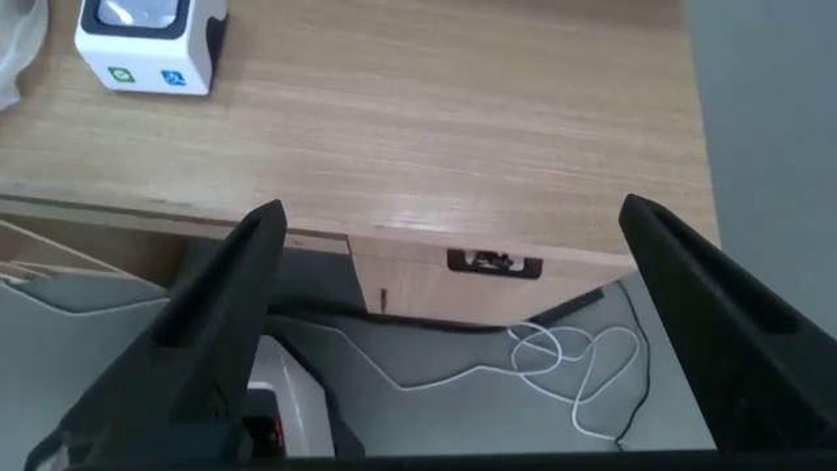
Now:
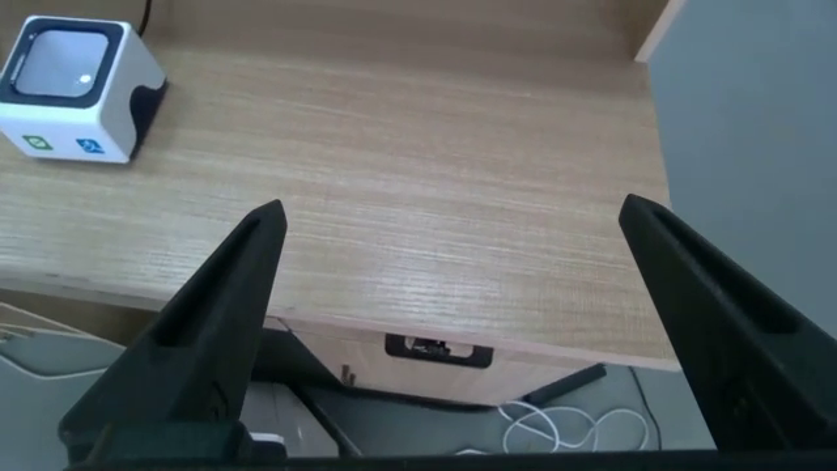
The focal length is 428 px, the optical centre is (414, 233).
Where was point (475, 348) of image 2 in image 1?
[526, 261]
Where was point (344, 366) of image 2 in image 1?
[383, 290]
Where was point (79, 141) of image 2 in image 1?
[163, 73]
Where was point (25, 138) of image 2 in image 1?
[110, 70]
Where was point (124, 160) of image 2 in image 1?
[204, 92]
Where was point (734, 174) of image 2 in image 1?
[726, 109]
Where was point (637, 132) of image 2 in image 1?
[673, 65]
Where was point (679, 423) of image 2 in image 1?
[666, 338]
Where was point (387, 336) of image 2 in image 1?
[449, 252]
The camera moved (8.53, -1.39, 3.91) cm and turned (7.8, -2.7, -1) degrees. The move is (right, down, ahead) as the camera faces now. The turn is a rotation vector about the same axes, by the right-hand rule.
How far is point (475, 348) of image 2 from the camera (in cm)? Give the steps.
Match in image 1: (526, 261)
Lens distortion: small
With the camera's turn undone = (526, 261) rotated by (-7.8, 2.7, 1) degrees = (549, 323)
Shift in x = 549 - 475 = 74 px
Pixels from centre = 549 - 414 = 135 px
Depth = (focal length × move right - pixels from centre × move ahead) / shift = (428 × 8.53 - 135 × 3.91) / 74 = (3650.84 - 527.85) / 74 = 3122.99 / 74 = 42.2 cm
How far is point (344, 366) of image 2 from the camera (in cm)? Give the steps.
Match in image 1: (383, 290)
Lens distortion: small
With the camera's turn undone = (383, 290) rotated by (-7.8, 2.7, 1) degrees = (401, 350)
Shift in x = 401 - 344 = 57 px
Pixels from centre = 401 - 414 = -13 px
Depth = (focal length × move right - pixels from centre × move ahead) / shift = (428 × 8.53 - (-13) × 3.91) / 57 = (3650.84 - (-50.83)) / 57 = 3701.67 / 57 = 64.9 cm
